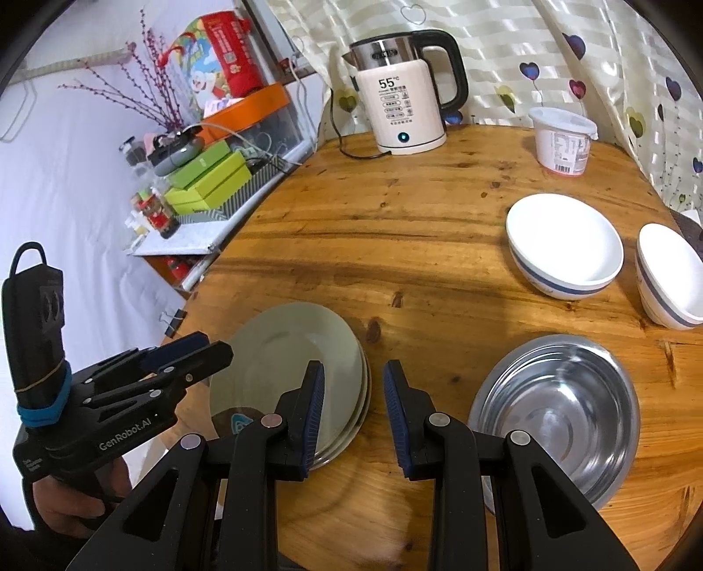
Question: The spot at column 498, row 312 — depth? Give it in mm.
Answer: Looks like 212 mm.

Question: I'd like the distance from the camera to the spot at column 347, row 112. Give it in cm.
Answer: 61.9 cm or so.

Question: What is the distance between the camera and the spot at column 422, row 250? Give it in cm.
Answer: Close to 28.6 cm.

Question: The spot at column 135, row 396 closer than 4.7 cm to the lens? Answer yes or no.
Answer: No

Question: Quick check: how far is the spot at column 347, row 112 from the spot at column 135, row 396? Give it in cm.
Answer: Somewhere around 77.4 cm.

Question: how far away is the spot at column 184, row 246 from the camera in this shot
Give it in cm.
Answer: Maybe 54.8 cm.

